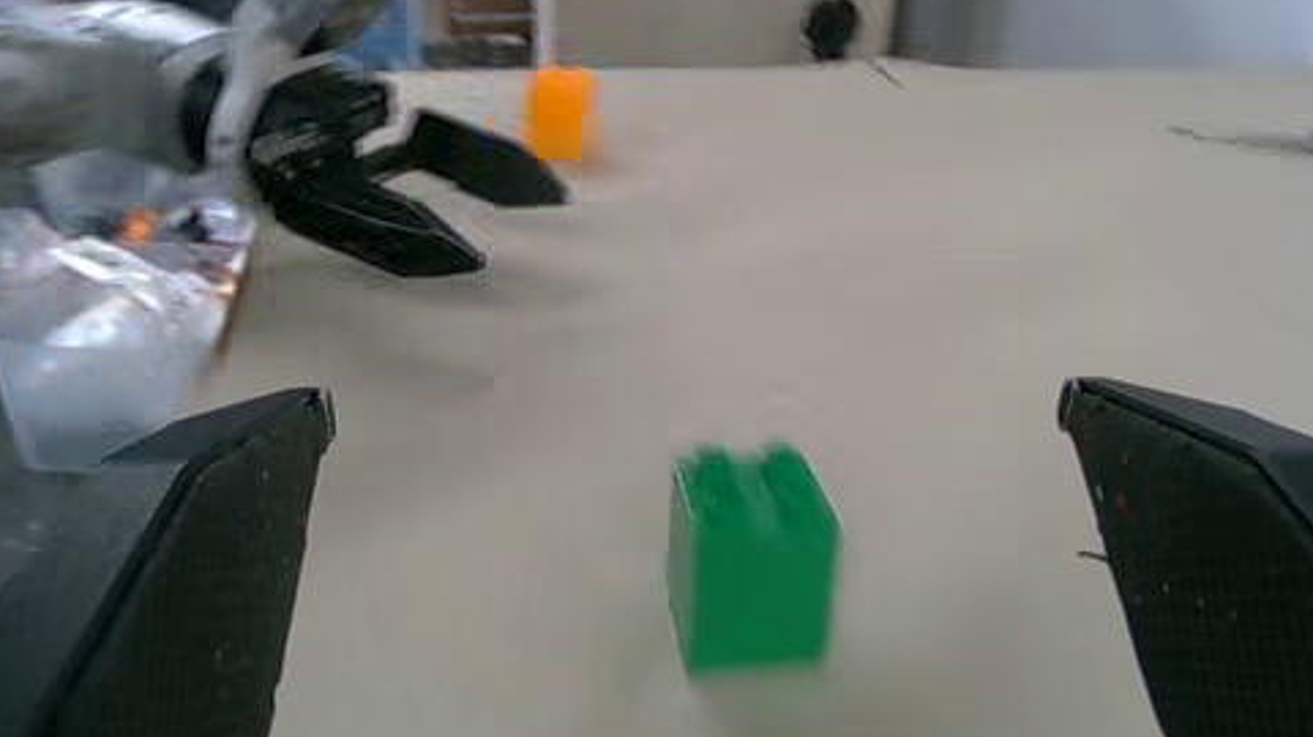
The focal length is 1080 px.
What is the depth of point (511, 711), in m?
0.23
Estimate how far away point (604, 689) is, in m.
0.23
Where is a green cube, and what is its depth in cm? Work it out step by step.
Location: (757, 525)
Edges: (754, 459), (754, 664)
Apparent size = 664 - 459 = 205 px
Physical size: about 4.5 cm
Distance from the camera = focal length * physical size / apparent size = 1080 * 4.5 / 205 = 23.7 cm
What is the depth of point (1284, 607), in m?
0.07
